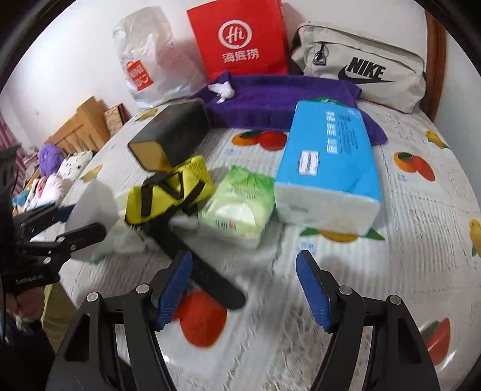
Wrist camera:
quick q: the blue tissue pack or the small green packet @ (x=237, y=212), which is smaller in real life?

The small green packet.

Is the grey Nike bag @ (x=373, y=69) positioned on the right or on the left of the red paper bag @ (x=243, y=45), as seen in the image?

Right.

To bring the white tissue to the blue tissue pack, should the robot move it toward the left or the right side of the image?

Right.

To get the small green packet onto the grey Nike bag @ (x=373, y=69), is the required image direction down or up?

Up.

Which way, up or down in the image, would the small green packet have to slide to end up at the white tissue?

Up.

